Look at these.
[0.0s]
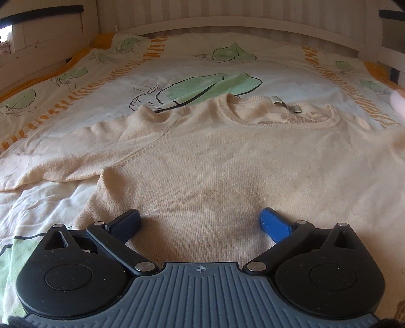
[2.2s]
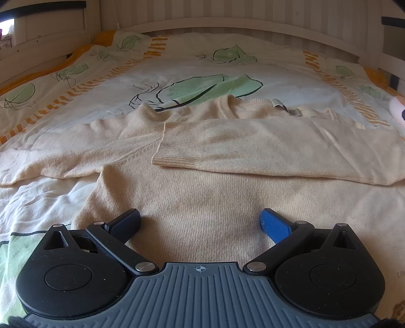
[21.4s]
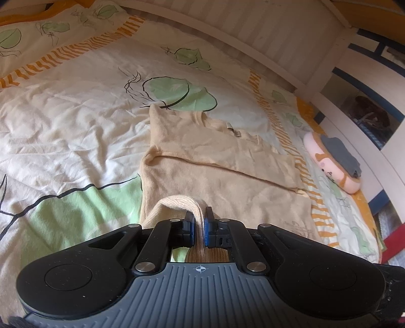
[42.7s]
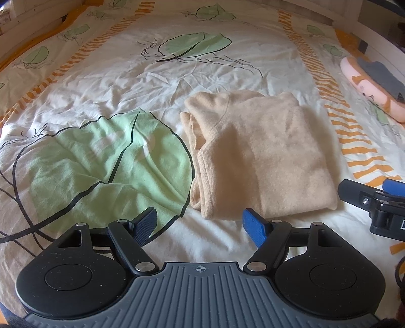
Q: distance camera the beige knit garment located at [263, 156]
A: approximately 209 millimetres
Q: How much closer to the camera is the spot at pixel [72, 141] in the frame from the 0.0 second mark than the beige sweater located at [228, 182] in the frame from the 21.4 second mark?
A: 92 millimetres
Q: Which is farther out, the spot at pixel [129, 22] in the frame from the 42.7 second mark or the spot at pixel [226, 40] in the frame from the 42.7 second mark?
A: the spot at pixel [129, 22] in the frame from the 42.7 second mark
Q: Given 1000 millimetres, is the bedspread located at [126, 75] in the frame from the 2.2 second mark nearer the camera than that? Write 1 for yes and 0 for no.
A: 1
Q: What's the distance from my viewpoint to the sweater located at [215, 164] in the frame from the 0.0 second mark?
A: approximately 168 millimetres
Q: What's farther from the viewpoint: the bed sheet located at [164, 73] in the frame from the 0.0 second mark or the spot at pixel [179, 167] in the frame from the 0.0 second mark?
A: the bed sheet located at [164, 73] in the frame from the 0.0 second mark
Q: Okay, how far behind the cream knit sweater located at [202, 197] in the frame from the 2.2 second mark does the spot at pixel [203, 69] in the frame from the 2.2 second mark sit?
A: approximately 423 millimetres
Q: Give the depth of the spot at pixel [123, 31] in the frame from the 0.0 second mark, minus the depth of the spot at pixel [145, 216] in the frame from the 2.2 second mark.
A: 792 millimetres
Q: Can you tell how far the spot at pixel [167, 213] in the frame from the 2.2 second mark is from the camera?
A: approximately 128 millimetres
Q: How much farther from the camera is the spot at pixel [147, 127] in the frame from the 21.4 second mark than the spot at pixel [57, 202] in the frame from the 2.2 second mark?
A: 196 millimetres
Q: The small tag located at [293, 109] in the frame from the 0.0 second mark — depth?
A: approximately 247 millimetres
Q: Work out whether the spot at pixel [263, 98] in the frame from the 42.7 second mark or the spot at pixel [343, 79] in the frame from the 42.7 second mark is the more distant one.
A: the spot at pixel [343, 79] in the frame from the 42.7 second mark
